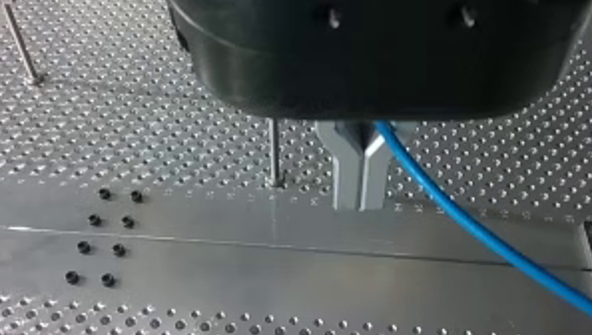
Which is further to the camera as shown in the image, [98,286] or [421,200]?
[421,200]

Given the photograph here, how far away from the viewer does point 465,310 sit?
502mm

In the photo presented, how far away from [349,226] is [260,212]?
8.5 centimetres

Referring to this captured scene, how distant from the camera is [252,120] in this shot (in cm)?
65.1

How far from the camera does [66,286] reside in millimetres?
515

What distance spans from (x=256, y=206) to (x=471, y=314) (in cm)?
21.3

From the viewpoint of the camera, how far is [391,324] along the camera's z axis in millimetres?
494

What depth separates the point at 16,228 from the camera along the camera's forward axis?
553 mm

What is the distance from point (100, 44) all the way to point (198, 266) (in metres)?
0.34

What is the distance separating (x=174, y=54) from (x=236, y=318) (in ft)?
1.16

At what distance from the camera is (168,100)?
668 millimetres

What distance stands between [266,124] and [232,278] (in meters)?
0.19

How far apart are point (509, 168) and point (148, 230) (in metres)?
0.36

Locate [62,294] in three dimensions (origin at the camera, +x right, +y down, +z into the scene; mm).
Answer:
(-192, 104, 510)

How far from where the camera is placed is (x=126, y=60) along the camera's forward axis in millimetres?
711

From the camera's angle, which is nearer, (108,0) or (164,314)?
(164,314)

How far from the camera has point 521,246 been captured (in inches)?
21.46

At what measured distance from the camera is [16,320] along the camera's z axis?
0.49m

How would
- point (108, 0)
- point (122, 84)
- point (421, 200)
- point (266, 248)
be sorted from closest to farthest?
point (266, 248) < point (421, 200) < point (122, 84) < point (108, 0)

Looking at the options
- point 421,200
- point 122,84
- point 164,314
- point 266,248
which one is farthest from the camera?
point 122,84

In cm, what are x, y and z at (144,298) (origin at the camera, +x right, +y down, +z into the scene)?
(-12.5, 10.8, 50.8)

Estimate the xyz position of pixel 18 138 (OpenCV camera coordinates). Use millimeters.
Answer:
(-282, -30, 627)

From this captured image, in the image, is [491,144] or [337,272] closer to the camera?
[337,272]
